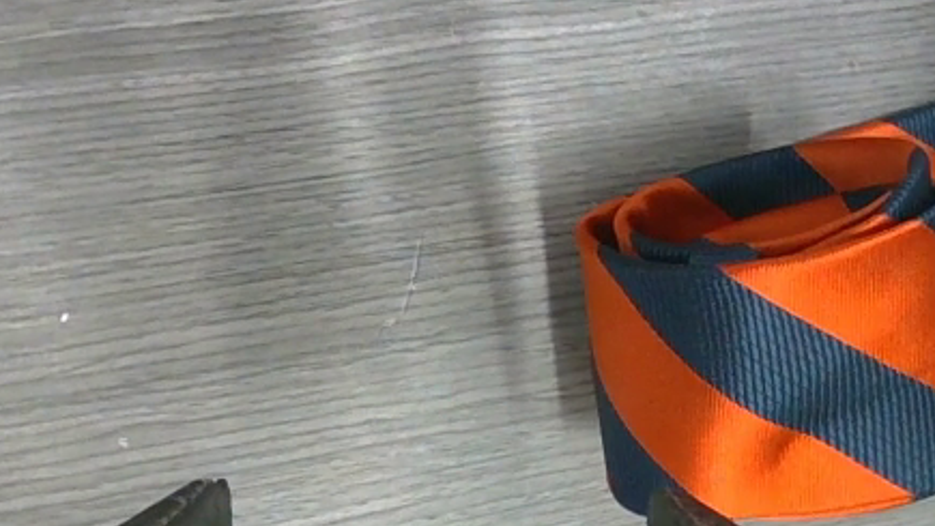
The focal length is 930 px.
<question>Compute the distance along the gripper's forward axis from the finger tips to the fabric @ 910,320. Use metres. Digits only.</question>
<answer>0.033</answer>
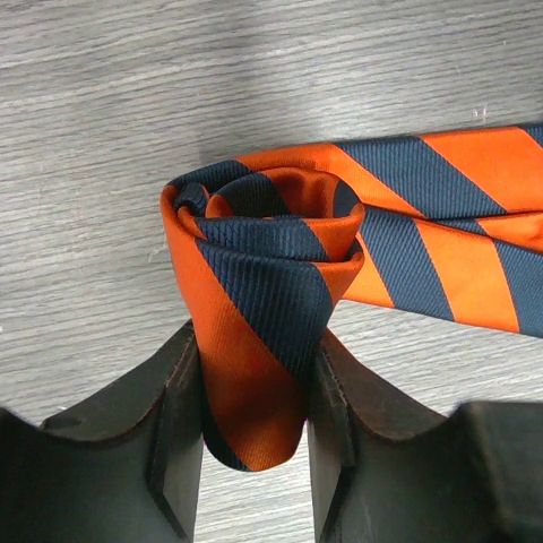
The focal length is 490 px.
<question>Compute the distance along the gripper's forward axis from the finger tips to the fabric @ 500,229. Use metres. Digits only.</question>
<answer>0.045</answer>
